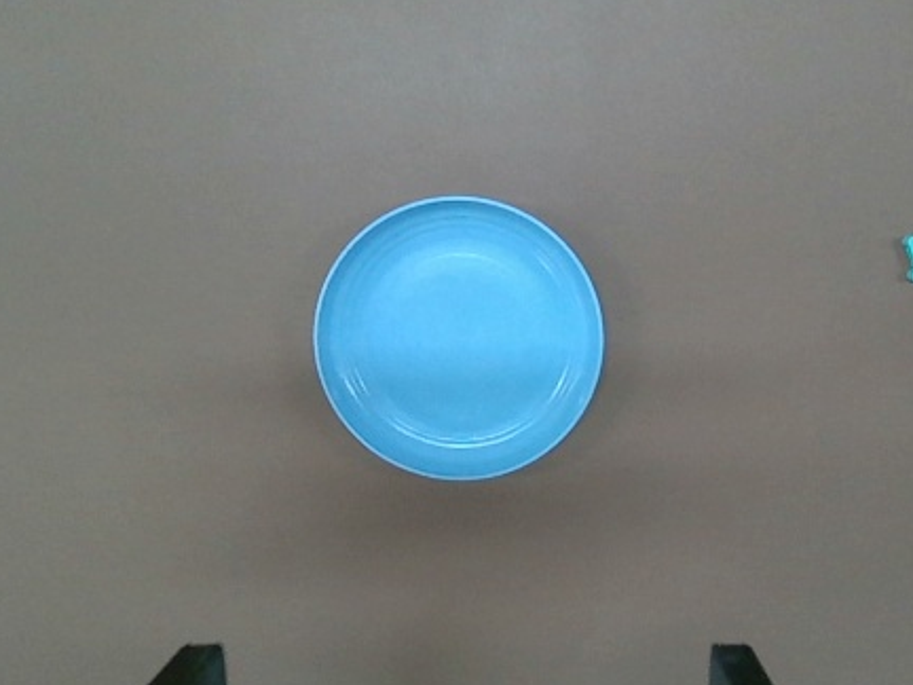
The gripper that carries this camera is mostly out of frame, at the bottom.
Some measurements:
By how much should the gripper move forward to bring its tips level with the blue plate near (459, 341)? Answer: 41.9 cm.
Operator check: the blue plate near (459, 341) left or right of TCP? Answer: Left.
